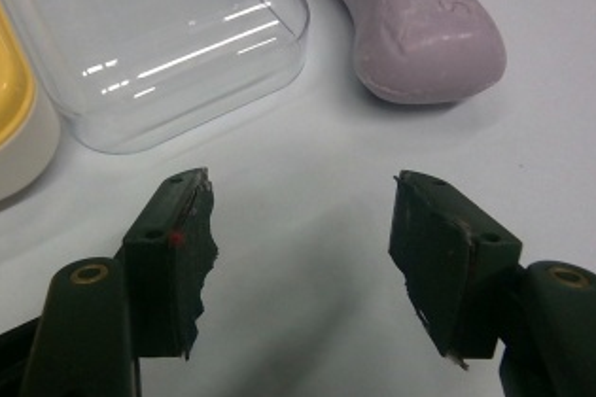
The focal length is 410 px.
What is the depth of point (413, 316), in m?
0.117
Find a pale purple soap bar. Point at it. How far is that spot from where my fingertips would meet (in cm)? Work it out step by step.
Where the fingertips would meet: pixel (300, 216), depth: about 11.4 cm
Pale purple soap bar: pixel (430, 57), depth: about 12.8 cm
Ahead = object depth - fingertip depth = 12.8 - 11.4 = 1.4 cm
Right of the fingertips: about 4.2 cm
Down from the fingertips: about -4.9 cm
Straight-line distance = sqrt(ahead^2 + right^2 + down^2) = sqrt(1.4^2 + 4.2^2 + (-4.9)^2) = 6.6 cm
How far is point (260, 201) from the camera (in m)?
0.132
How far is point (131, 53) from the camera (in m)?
0.160
